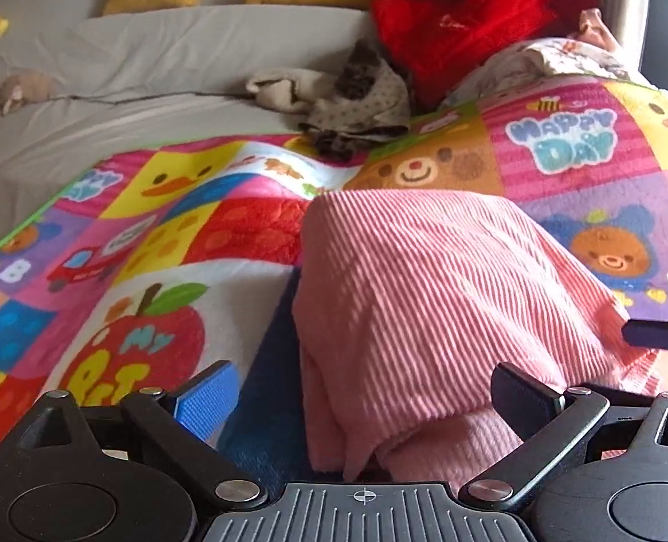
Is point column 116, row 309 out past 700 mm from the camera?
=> No.
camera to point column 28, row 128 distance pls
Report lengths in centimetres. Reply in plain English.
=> The camera is separated from point column 28, row 128 by 88.4 cm.
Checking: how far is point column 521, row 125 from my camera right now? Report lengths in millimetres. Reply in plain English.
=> The distance between the lens and point column 521, row 125 is 469 mm.
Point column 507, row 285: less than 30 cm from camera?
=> Yes.
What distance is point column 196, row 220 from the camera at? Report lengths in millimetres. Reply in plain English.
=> From the viewpoint of this photo, point column 196, row 220 is 375 mm away.
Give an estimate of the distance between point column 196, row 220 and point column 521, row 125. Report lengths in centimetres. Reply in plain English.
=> The estimated distance from point column 521, row 125 to point column 196, row 220 is 38.9 cm.
